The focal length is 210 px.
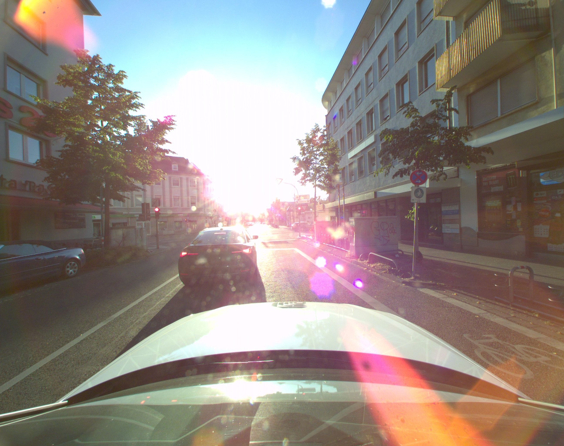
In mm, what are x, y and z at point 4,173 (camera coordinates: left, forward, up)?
(12182, 9139, 2080)

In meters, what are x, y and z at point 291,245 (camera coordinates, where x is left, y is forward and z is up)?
(-0.35, 13.94, -1.58)

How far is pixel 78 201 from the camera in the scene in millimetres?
10031

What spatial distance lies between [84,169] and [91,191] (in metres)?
1.23

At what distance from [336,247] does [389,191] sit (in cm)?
436

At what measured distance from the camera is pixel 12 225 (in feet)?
31.4

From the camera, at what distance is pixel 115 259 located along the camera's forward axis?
30.1 feet

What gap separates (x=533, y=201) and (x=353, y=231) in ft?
18.9

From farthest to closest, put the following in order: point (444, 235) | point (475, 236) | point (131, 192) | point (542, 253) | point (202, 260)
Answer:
point (131, 192) → point (444, 235) → point (475, 236) → point (542, 253) → point (202, 260)

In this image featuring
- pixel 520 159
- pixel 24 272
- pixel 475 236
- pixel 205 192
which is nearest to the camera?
pixel 24 272

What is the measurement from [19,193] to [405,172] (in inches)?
653

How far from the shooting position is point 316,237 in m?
15.4

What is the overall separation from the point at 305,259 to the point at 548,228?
25.6 ft

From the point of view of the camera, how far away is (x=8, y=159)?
30.6 feet

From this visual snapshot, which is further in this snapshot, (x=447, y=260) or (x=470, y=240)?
(x=470, y=240)

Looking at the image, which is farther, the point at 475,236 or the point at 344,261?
the point at 475,236

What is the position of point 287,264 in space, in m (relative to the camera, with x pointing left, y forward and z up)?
(-0.05, 7.93, -1.56)

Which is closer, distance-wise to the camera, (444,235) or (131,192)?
(444,235)

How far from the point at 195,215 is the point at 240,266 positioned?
129ft

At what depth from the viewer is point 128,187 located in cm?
1168

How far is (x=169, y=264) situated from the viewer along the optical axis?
28.7 ft

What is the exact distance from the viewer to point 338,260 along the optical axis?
848 centimetres

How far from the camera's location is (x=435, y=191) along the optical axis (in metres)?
11.4
